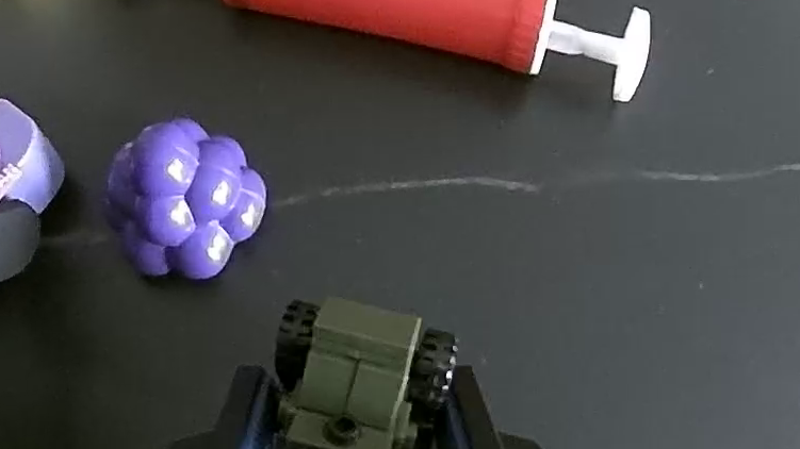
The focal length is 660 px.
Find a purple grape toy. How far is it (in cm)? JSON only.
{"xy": [185, 200], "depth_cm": 14.4}
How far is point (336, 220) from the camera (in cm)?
16.5
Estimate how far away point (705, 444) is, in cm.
13.3
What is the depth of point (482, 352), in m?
0.147
